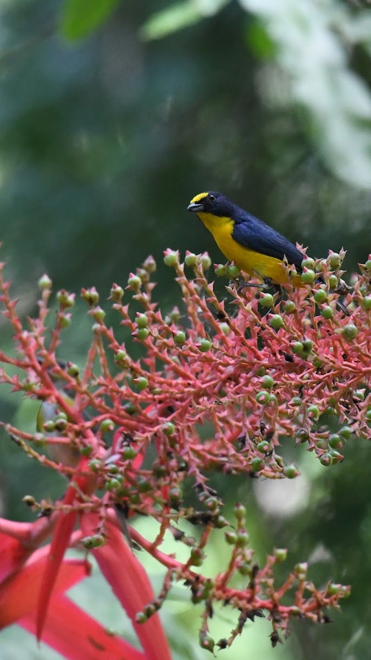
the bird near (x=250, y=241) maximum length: 102 millimetres.
